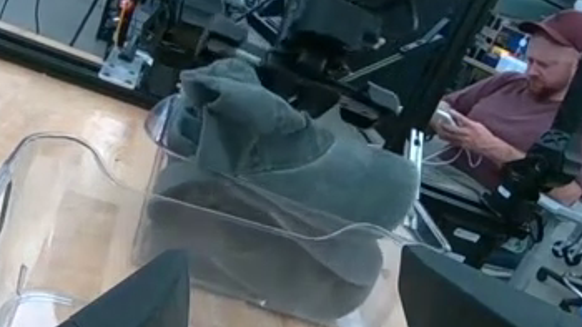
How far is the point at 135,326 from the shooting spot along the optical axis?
0.07 m

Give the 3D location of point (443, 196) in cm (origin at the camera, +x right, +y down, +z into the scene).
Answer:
(25.6, 5.7, 94.6)

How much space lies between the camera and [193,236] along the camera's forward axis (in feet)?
1.25

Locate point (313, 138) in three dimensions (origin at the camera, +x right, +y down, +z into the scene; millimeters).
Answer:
(14, -17, 368)

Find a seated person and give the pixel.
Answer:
(534, 100)

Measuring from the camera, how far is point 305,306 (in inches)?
16.65

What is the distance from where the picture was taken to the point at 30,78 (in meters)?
0.66

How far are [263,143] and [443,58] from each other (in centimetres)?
49.4

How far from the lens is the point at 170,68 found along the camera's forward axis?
726mm

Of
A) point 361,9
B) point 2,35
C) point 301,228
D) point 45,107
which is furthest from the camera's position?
point 2,35

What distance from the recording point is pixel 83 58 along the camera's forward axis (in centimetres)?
76.6

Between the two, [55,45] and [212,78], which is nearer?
[212,78]

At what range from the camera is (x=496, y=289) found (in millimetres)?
85

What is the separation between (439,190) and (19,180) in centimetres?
81.1

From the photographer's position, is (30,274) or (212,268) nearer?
(30,274)

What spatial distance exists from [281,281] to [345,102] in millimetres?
167

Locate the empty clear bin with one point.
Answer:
(35, 281)

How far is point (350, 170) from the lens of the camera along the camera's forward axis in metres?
0.39

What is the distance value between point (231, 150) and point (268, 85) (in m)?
0.12
